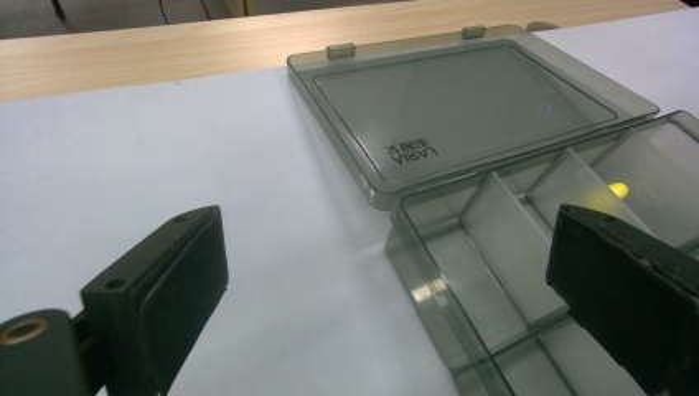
1. Kindly provide the distance between the lid @ column 469, row 106 and the surface at column 131, row 134.
Options: 31.5 cm | 20.8 cm | 13.8 cm
20.8 cm
2. How far from the surface at column 40, row 58 is the surface at column 276, row 63?
Options: 55.9 cm | 37.0 cm | 24.6 cm | 16.3 cm
16.3 cm
3. i need the depth for the surface at column 264, row 264
Options: 16.4 cm | 25.8 cm
16.4 cm
4. How far does the lid @ column 469, row 106 lie from the point of view of this shot?
Options: 49.4 cm | 24.3 cm
24.3 cm
5. i need the depth for the surface at column 465, row 335
Options: 6.1 cm | 12.0 cm | 23.7 cm
12.0 cm
6. Of the surface at column 503, row 122 and the surface at column 670, row 109, which sits deeper in the scene?
Options: the surface at column 670, row 109 | the surface at column 503, row 122
the surface at column 670, row 109
